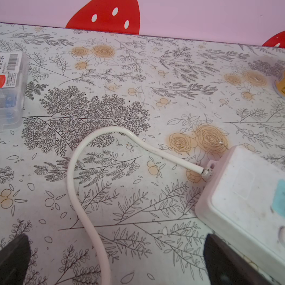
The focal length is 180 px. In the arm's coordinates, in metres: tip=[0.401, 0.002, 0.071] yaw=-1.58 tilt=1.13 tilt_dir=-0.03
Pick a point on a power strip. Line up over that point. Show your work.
Power strip: pixel (281, 223)
Where the gripper would land: (113, 261)
Error right in the picture ~ 0.131 m
Error up in the picture ~ 0.020 m
Picture right, in the arm's axes = (cos(yaw), sin(yaw)) = (cos(-1.58), sin(-1.58)) = (-0.009, -1.000)
Picture up, in the arm's axes = (-sin(yaw), cos(yaw)) = (1.000, -0.009)
Move = error right * picture right + error up * picture up = 0.131 * (-0.009, -1.000) + 0.020 * (1.000, -0.009) = (0.019, -0.131) m
New position = tip + move = (0.401, 0.002) + (0.019, -0.131) = (0.420, -0.129) m
Distance to move = sqrt(0.019**2 + (-0.131)**2) = 0.132 m
Lined up before the move (within 0.02 m)? 0.132 >= 0.02, so no
